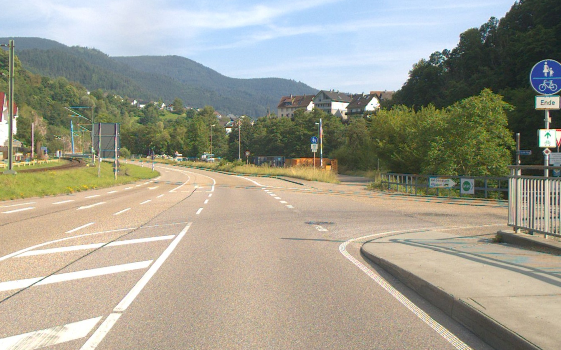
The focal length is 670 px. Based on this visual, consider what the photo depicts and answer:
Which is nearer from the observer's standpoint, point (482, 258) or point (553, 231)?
point (482, 258)

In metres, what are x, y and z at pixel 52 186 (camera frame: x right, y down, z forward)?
(-12.79, 0.62, 37.50)

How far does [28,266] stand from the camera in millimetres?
9850

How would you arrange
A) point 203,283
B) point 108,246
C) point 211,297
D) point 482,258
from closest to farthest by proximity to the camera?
point 211,297
point 203,283
point 482,258
point 108,246

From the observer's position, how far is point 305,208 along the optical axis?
23.4 m

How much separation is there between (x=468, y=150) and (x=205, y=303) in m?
42.1

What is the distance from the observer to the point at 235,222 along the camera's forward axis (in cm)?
1772

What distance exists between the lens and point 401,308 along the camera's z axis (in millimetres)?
7242

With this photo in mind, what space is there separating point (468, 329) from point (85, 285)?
4632mm

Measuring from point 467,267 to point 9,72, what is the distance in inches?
1350

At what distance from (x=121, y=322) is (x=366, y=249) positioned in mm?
5980

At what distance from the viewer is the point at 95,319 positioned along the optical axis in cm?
659

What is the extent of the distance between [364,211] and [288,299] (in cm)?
1476

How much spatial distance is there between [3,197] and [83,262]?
19476mm

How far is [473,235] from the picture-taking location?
46.3 feet

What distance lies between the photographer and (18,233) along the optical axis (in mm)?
14921

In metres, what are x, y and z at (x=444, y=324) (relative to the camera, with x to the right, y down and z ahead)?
(1.57, 1.37, 6.54)

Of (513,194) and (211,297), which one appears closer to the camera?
(211,297)

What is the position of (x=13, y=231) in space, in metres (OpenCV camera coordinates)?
(-6.12, 1.23, 15.28)

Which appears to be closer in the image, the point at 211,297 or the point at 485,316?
the point at 485,316

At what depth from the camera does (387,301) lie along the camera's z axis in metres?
7.56

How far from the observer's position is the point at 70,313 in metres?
6.79

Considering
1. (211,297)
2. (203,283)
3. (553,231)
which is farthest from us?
(553,231)
